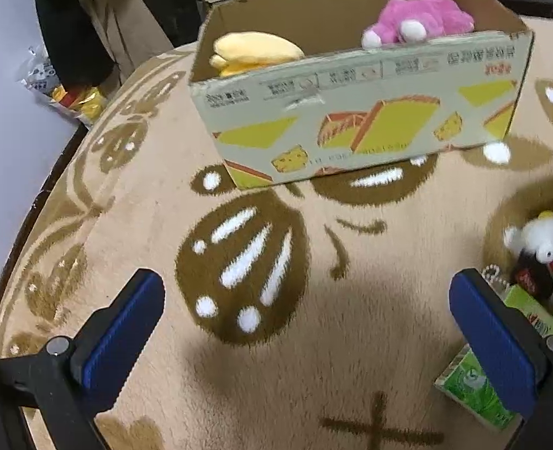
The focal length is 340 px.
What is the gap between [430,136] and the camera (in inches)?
9.46

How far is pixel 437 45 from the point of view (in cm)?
16.8

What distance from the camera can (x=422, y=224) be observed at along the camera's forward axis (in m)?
0.24

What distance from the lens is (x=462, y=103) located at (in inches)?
8.30

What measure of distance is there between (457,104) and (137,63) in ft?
3.61

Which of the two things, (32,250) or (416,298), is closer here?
(416,298)

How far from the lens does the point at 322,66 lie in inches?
7.19

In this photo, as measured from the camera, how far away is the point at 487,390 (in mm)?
145

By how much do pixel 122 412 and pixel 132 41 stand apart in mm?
1086

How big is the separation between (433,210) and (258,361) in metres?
0.17

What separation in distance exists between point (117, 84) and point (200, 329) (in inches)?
41.08

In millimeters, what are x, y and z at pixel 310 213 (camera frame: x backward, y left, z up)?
(-266, -26, 9)

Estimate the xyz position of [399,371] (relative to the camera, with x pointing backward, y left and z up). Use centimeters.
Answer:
(-19.0, -7.4, -9.4)

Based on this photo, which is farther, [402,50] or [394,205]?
[394,205]

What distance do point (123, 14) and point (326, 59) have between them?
1.01 m

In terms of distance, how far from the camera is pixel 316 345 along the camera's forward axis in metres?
0.21

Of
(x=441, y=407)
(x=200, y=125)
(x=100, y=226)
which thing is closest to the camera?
(x=441, y=407)

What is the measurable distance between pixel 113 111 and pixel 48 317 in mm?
328

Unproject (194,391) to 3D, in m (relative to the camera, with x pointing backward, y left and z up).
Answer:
(-0.215, 0.058, -0.118)

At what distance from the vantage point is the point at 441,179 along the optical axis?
248 mm

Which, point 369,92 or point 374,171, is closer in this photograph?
point 369,92

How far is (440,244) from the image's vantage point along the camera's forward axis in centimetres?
22.4

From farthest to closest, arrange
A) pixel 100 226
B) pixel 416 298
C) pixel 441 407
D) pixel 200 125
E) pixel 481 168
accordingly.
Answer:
pixel 200 125 > pixel 100 226 > pixel 481 168 > pixel 416 298 > pixel 441 407
